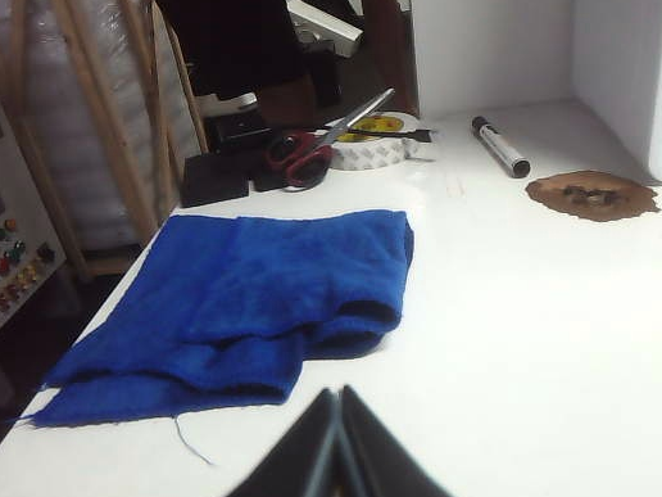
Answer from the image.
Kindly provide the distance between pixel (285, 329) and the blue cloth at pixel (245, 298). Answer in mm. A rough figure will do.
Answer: about 44 mm
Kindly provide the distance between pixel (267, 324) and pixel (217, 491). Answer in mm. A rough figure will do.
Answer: about 106 mm
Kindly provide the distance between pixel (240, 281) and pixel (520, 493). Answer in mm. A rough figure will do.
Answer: about 228 mm
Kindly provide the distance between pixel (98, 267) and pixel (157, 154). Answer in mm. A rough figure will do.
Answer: about 533 mm
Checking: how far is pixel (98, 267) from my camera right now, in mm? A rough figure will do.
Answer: about 2390 mm
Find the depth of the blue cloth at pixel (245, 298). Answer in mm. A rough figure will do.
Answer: about 394 mm
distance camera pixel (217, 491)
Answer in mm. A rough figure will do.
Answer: about 302 mm
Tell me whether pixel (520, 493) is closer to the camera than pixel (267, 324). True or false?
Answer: true
